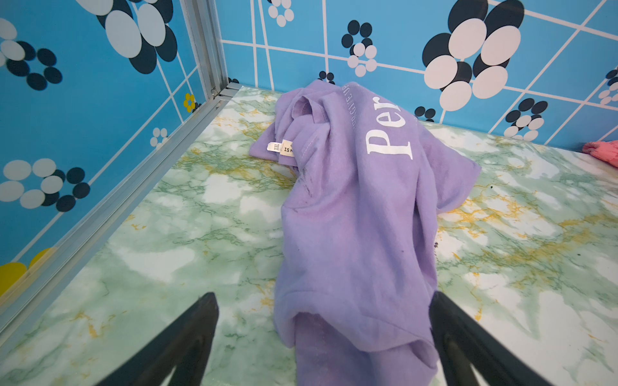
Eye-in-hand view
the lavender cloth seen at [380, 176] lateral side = right
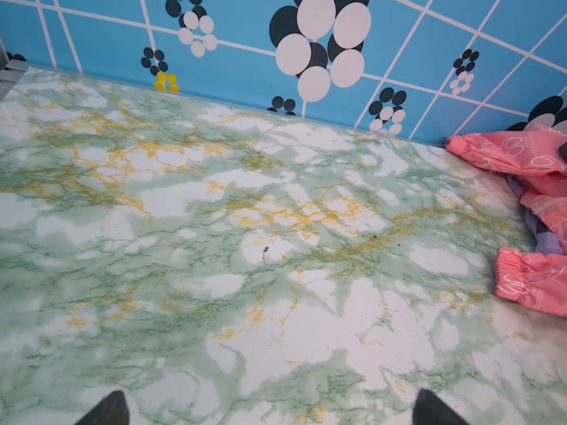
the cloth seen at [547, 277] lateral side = right
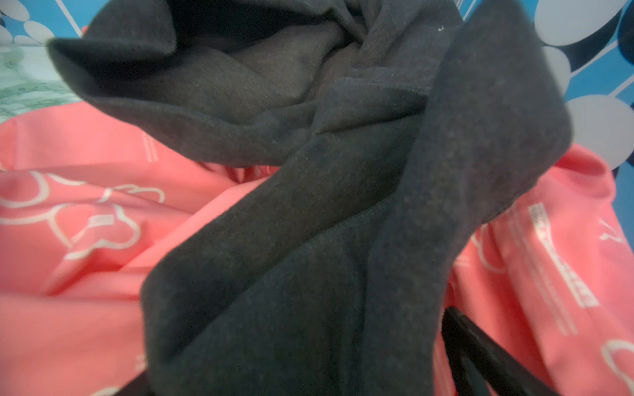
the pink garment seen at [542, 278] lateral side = right
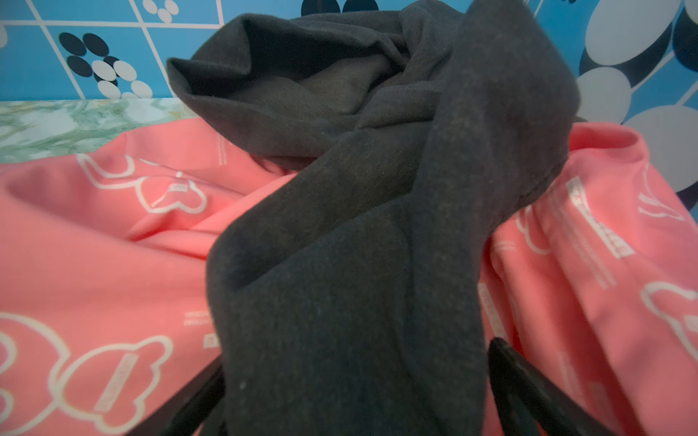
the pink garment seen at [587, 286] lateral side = right
